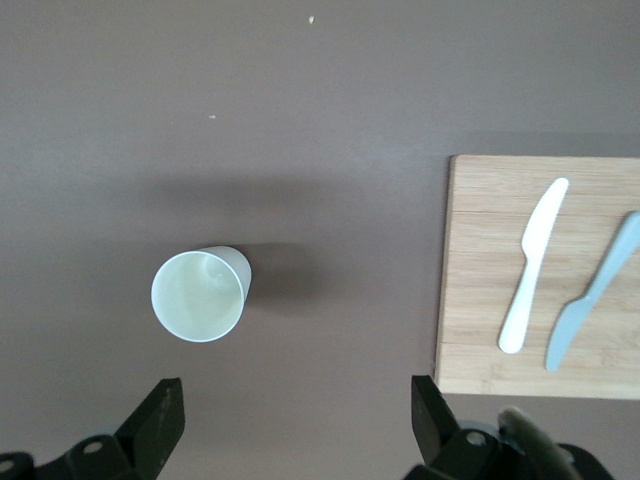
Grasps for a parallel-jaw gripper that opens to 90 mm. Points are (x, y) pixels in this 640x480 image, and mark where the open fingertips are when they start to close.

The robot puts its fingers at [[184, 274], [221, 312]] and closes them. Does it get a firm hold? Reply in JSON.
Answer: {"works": false, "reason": "too_narrow"}

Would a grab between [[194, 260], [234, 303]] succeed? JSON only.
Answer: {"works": false, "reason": "too_narrow"}

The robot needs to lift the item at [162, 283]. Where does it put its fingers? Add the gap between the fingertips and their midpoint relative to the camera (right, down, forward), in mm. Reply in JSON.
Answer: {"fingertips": [[171, 250], [242, 326]], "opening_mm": 90, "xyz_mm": [-100, 41, 336]}

